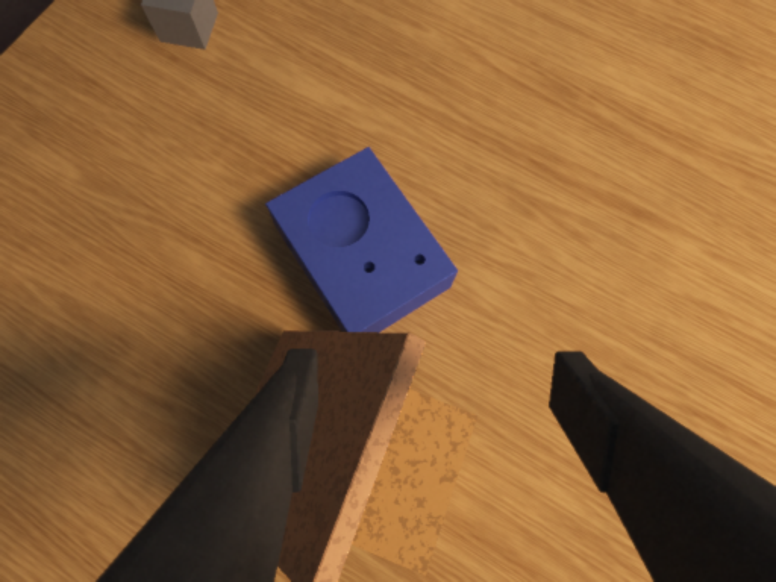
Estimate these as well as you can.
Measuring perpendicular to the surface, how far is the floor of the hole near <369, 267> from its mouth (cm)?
1.0
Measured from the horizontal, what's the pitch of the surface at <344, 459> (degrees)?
57
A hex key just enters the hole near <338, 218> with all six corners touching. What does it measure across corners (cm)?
3.4
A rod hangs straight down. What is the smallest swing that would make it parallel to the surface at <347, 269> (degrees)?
90
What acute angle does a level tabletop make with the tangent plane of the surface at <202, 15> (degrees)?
90
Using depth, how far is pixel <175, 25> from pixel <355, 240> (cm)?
19.2
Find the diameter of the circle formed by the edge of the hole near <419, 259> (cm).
0.6
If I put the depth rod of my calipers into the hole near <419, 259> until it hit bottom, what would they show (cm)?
1.0
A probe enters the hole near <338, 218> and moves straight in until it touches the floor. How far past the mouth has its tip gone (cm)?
0.6
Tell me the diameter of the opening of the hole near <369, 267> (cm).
0.6
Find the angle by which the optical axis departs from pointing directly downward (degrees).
17
